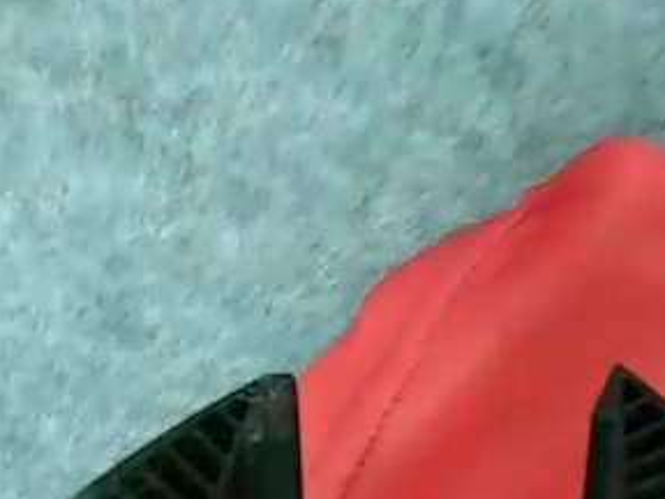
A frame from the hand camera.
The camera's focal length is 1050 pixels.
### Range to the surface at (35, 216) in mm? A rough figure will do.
Looks like 177 mm.

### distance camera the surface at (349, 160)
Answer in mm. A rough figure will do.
Maybe 172 mm.

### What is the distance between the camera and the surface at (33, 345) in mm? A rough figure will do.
Its depth is about 189 mm.

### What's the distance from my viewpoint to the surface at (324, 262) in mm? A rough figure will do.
Around 180 mm.

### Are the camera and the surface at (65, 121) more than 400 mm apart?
nope

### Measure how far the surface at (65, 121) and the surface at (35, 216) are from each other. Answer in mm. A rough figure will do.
It comes to 19 mm.

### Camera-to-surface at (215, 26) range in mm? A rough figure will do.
Estimated at 162 mm.

